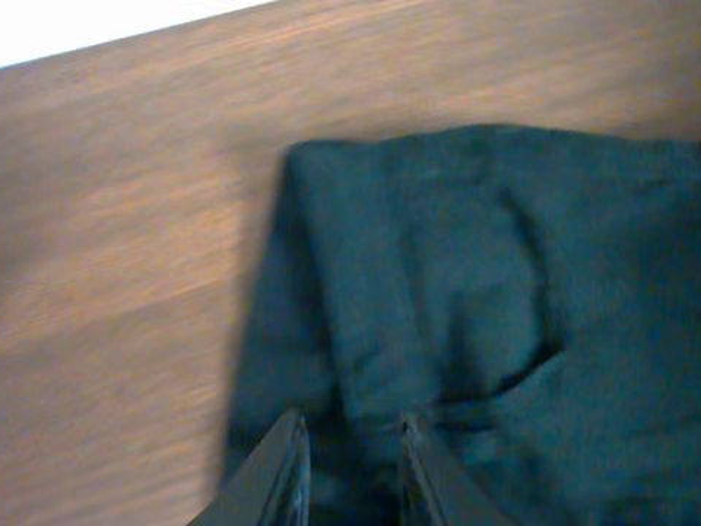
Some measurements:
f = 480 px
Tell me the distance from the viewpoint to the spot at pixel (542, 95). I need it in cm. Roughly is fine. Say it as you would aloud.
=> Twenty-eight centimetres.
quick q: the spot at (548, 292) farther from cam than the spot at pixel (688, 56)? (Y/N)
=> N.
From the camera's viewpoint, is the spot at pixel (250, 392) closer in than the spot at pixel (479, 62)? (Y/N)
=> Y.
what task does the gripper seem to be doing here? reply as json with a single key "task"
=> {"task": "handling or folding a piece of cloth"}
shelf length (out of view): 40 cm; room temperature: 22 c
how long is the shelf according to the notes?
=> the shelf is 40 cm long.
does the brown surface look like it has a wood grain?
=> yes, it does
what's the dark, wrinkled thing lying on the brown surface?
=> a piece of dark teal fabric
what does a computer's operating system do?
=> it manages the hardware and lets other programs run on the computer.
